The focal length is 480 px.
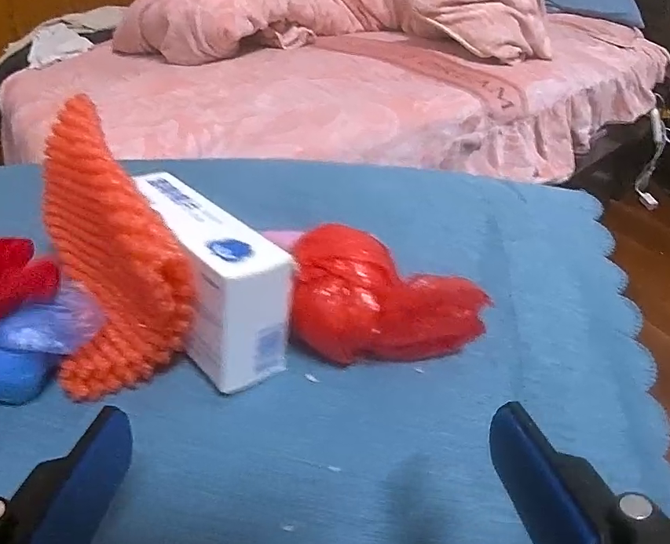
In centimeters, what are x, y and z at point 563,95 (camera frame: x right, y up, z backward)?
(47.5, 36.3, -87.0)

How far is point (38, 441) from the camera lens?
16.6cm

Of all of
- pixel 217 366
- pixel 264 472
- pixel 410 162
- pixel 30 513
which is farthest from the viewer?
pixel 410 162

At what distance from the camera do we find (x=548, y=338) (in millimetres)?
214

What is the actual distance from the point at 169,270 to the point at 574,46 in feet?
4.412

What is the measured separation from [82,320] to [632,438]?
0.798ft

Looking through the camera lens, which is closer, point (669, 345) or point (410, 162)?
point (410, 162)

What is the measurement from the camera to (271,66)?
2.658 ft

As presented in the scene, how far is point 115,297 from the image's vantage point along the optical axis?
193 mm

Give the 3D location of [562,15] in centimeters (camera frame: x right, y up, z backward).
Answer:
(82.2, 91.1, -140.7)

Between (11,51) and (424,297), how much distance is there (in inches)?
66.54

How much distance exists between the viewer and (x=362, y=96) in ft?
2.214

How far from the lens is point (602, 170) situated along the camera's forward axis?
43.17 inches

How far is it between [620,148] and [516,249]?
1.142m

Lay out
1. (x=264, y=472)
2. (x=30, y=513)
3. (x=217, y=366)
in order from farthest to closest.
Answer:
(x=217, y=366)
(x=264, y=472)
(x=30, y=513)

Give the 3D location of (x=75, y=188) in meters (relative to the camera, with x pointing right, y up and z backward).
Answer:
(-0.122, 0.040, -0.202)

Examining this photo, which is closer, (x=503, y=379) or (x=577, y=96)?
(x=503, y=379)

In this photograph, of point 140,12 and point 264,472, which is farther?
point 140,12

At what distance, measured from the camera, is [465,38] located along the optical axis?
84.9 centimetres

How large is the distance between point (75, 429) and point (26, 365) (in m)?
0.036

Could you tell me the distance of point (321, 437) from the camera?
0.175 metres

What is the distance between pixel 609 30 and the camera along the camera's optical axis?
4.276 ft

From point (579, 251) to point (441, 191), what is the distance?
101 mm
